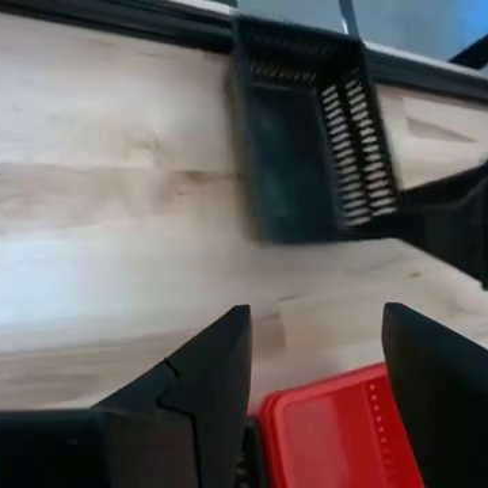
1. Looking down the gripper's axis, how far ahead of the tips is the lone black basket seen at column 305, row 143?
around 26.4 cm
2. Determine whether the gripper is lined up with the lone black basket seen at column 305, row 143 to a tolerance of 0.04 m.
yes
